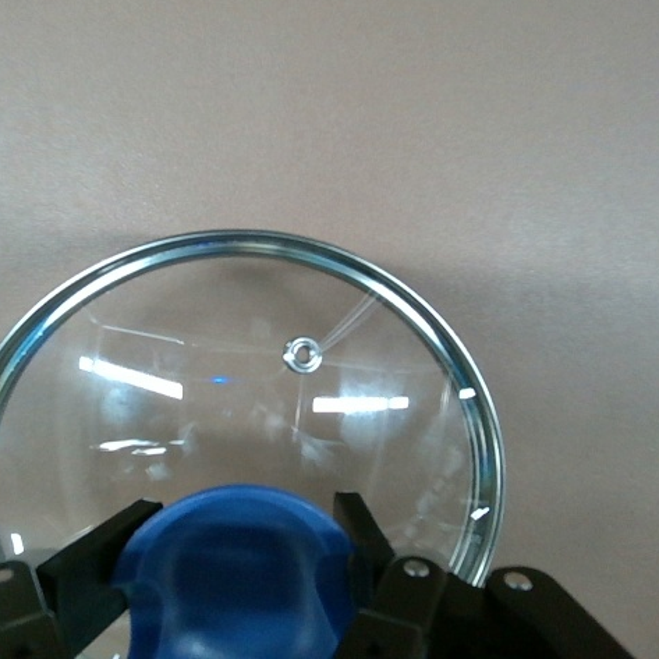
Check the distance from my fingertips to the lid at x=250, y=394.
a) 23 mm
b) 40 mm
c) 121 mm
d) 69 mm
d) 69 mm
Work out how far the gripper fingertips are from the blue knob at x=236, y=566.
a) 39 mm
b) 83 mm
c) 18 mm
d) 174 mm
a) 39 mm
